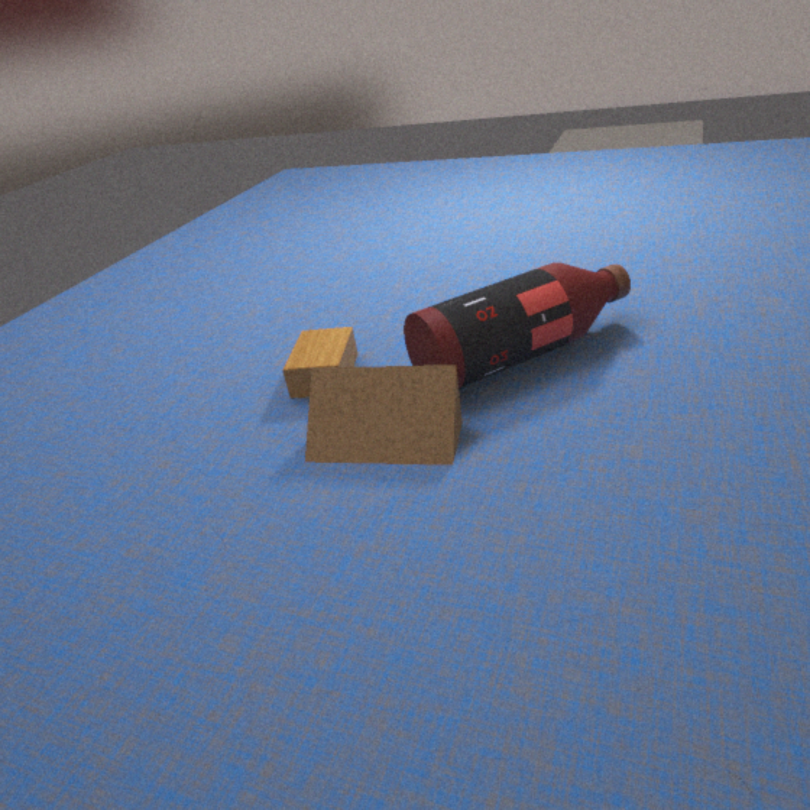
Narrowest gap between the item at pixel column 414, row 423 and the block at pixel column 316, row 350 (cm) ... 3.6
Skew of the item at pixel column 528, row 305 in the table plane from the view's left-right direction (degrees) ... 28
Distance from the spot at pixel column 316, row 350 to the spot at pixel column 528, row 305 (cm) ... 17.4
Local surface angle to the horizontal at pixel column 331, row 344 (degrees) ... 0
